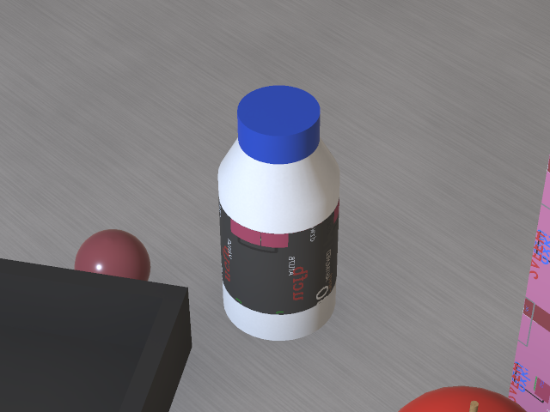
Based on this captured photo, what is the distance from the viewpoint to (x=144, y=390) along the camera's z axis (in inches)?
18.48

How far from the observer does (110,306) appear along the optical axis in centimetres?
51.3

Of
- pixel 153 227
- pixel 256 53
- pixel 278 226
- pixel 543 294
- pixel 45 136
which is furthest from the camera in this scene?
pixel 256 53

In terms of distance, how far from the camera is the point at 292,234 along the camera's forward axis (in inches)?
19.43

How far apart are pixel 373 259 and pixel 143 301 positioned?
110mm

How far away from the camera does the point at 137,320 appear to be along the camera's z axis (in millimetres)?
514

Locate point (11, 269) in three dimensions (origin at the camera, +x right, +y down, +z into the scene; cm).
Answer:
(-10.1, 2.5, 51.5)

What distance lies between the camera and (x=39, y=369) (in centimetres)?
51.7

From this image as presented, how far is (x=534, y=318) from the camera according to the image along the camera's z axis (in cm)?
44.5

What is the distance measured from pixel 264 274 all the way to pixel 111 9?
0.253 meters

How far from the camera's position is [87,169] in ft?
2.003

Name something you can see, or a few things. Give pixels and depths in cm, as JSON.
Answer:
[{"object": "bottle", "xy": [278, 217], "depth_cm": 48.7}]

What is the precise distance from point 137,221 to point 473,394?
0.652 ft

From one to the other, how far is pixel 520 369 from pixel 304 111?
119 millimetres

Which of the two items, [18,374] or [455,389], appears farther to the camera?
[18,374]

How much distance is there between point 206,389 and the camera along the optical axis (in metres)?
0.513

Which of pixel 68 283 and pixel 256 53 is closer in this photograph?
pixel 68 283

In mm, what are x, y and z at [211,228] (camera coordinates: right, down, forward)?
(-27, 10, 581)
